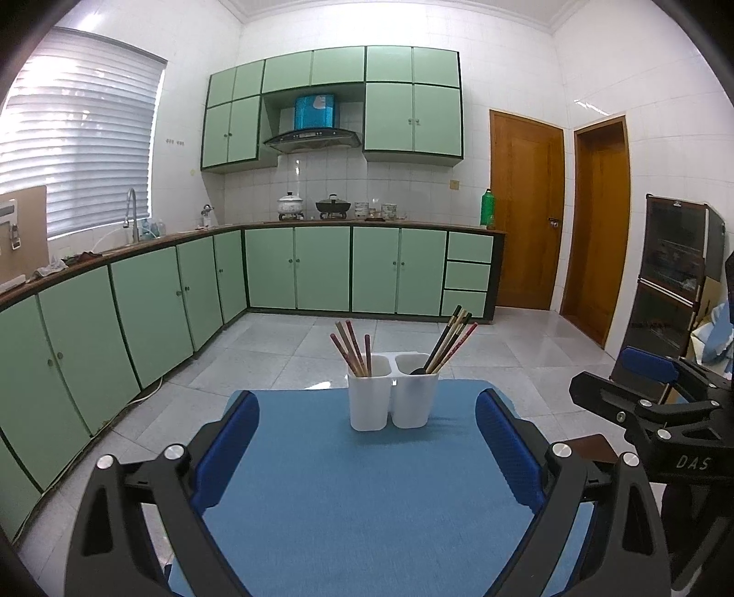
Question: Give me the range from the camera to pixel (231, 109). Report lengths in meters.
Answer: 1.834 m.

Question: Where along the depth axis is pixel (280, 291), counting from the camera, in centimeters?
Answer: 229.8 cm.

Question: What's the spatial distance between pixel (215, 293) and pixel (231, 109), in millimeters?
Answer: 1697 mm.

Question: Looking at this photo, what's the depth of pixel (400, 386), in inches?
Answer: 17.1 in.

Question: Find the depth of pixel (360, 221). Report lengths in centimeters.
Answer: 204.2 cm.

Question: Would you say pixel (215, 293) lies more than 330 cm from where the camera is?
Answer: No.

